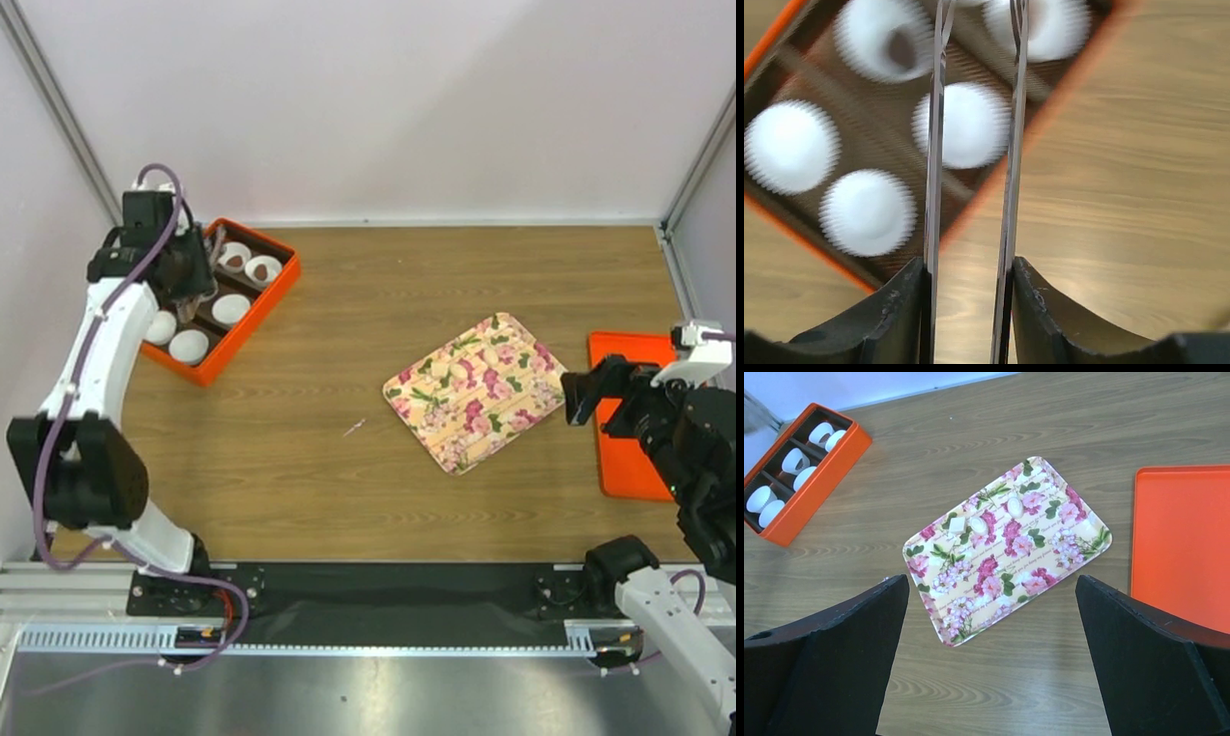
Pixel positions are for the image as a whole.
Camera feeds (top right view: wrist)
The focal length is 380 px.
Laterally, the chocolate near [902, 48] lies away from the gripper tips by 6 cm left.
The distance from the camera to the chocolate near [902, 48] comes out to 32 cm.
